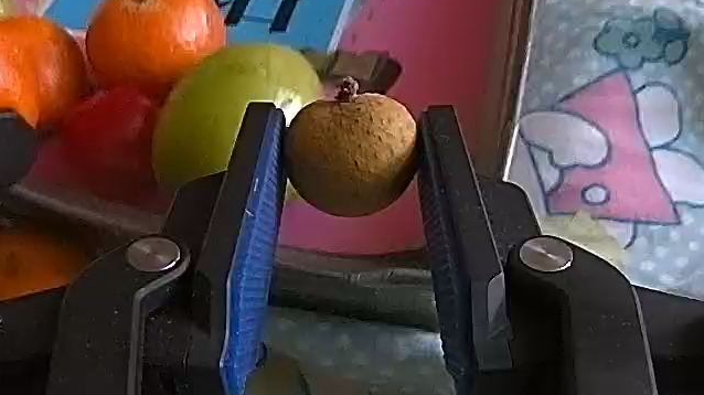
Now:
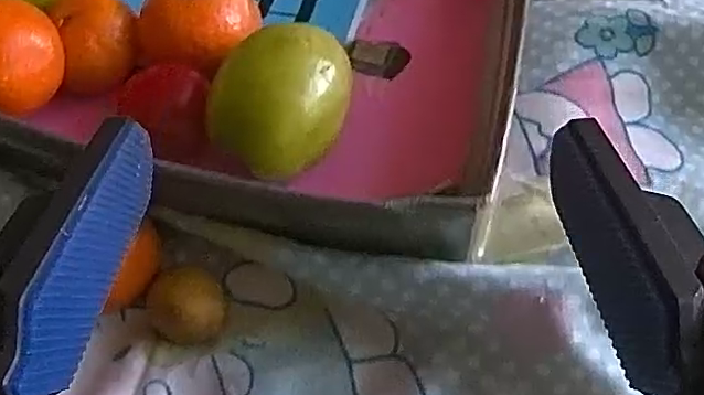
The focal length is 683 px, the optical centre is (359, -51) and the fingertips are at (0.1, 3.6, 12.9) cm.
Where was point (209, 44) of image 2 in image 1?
[154, 67]
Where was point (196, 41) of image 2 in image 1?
[141, 64]
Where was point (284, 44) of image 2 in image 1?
[237, 71]
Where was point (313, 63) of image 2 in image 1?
[272, 93]
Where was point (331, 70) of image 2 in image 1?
[294, 100]
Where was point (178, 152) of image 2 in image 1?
[124, 193]
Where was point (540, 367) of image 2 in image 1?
out of view
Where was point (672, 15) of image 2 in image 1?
out of view
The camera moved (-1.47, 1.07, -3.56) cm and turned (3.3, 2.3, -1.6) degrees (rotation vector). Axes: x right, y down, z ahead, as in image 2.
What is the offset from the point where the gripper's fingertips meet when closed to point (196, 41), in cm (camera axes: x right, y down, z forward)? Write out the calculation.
In image 1: (141, 64)
Lens distortion: small
Corrected for the turn = (141, 64) rotated by (-3.3, -2.3, 1.6) degrees = (104, 100)
Disparity in x = 104 - 196 = -92 px
Pixels from centre = 104 - 359 = -255 px
Depth = (focal length · move right - pixels from centre · move ahead) / disparity = (683 · (-1.47) - (-255) · (-3.56)) / (-92) = (-1004.01 - 907.8) / (-92) = -1911.81 / (-92) = 20.8 cm
Right of the camera ≈ -5.1 cm
Down from the camera ≈ 2.9 cm
From the fingertips = (right, down, depth) - fingertips = (-5.1, 2.9, 20.8) - (0.1, 3.6, 12.9) = (-5.2, -0.7, 7.9) cm
Between the fingers? no
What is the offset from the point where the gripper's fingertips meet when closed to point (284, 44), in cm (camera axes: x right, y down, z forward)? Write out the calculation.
In image 1: (237, 71)
Lens distortion: small
Corrected for the turn = (237, 71) rotated by (-3.3, -2.3, 1.6) degrees = (203, 109)
Disparity in x = 203 - 284 = -81 px
Pixels from centre = 203 - 359 = -156 px
Depth = (focal length · move right - pixels from centre · move ahead) / disparity = (683 · (-1.47) - (-156) · (-3.56)) / (-81) = (-1004.01 - 555.36) / (-81) = -1559.37 / (-81) = 19.3 cm
Right of the camera = (x - centre x) · depth / focal length = (284 - 359) · 19.3 / 683 = -2.1 cm
Down from the camera = (y - centre y) · depth / focal length = (44 - (-51)) · 19.3 / 683 = 2.7 cm
From the fingertips = (right, down, depth) - fingertips = (-2.1, 2.7, 19.3) - (0.1, 3.6, 12.9) = (-2.2, -0.9, 6.4) cm
Between the fingers? no
